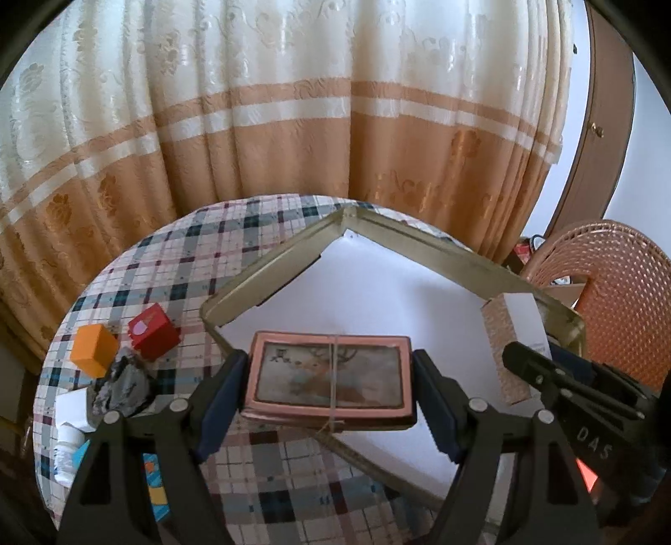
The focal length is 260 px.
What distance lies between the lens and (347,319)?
0.222 meters

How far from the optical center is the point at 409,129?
0.451 meters

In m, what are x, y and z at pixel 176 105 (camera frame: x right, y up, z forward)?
(-0.241, 0.288, 0.277)

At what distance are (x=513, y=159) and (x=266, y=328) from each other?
640 mm

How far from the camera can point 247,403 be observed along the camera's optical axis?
0.089 metres

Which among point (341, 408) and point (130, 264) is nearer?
point (341, 408)

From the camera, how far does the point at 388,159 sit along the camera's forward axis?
0.427m

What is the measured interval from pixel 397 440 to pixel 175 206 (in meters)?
0.494

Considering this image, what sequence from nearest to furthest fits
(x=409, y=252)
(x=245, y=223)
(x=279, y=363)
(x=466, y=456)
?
(x=466, y=456) → (x=279, y=363) → (x=409, y=252) → (x=245, y=223)

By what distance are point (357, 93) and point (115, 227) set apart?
1.684 feet

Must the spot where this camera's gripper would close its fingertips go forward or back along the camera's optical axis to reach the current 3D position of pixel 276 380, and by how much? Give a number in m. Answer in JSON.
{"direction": "back", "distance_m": 0.033}

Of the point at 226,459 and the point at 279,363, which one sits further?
the point at 226,459

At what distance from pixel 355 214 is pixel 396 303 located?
0.110 metres

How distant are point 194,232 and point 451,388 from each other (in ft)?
1.130

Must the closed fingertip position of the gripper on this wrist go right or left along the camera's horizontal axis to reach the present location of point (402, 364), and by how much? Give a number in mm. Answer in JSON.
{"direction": "right", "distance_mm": 32}

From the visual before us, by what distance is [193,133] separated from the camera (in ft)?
1.042

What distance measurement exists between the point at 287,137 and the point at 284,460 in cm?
41.9

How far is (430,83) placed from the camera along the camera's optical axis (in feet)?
1.189

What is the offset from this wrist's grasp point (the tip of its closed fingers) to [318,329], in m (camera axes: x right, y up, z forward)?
(-0.008, -0.001, 0.084)

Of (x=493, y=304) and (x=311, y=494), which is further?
(x=493, y=304)

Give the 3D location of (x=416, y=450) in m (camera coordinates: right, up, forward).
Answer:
(0.060, -0.111, 0.141)

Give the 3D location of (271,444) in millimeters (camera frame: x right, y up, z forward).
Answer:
(-40, -112, 155)

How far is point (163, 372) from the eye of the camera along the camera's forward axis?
0.185 m

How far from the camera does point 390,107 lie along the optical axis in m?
0.348

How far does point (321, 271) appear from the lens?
264 millimetres

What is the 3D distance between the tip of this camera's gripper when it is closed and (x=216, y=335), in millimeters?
84

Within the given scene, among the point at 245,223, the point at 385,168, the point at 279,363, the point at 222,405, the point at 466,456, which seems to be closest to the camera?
the point at 466,456
